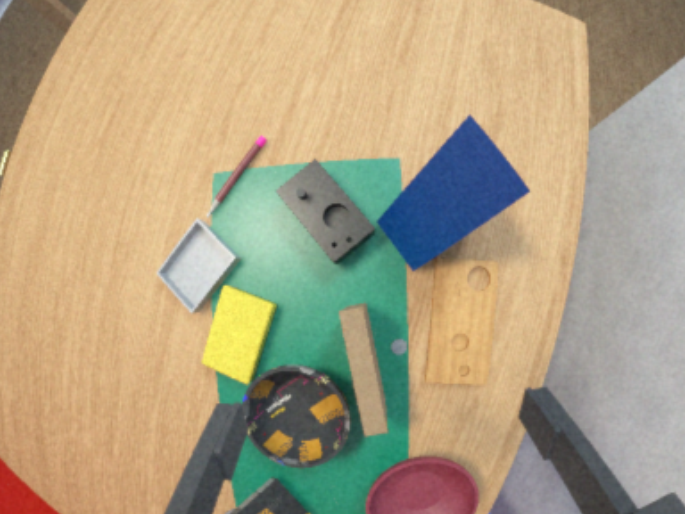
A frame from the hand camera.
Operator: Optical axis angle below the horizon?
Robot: 83°
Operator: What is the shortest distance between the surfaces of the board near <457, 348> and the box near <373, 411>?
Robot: 5 cm
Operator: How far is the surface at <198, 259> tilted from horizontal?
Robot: 0°
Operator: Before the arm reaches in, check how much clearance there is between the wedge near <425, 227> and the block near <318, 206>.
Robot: 1 cm
